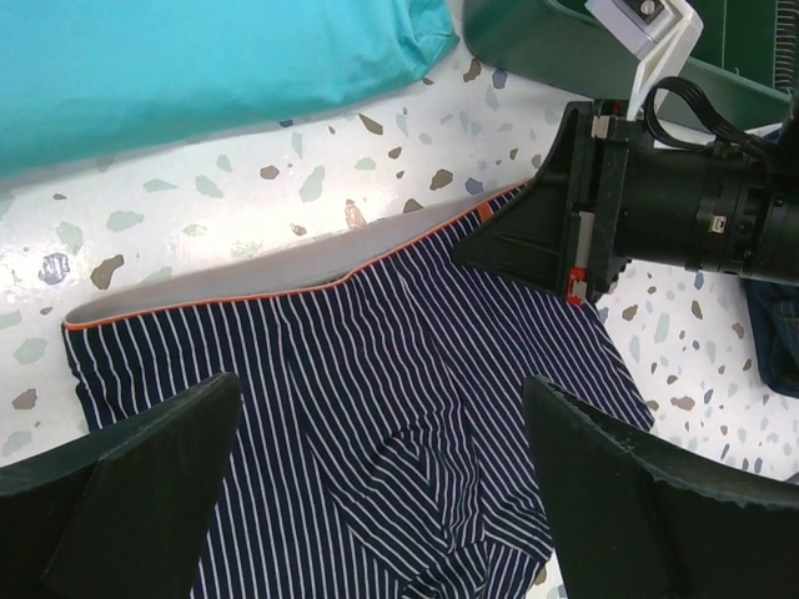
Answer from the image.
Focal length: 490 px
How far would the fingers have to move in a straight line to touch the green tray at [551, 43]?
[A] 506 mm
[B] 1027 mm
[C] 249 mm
C
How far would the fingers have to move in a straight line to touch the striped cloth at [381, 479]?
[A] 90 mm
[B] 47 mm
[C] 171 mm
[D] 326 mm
C
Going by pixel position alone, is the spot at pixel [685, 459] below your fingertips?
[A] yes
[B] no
A
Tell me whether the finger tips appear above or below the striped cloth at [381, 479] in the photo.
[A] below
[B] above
B
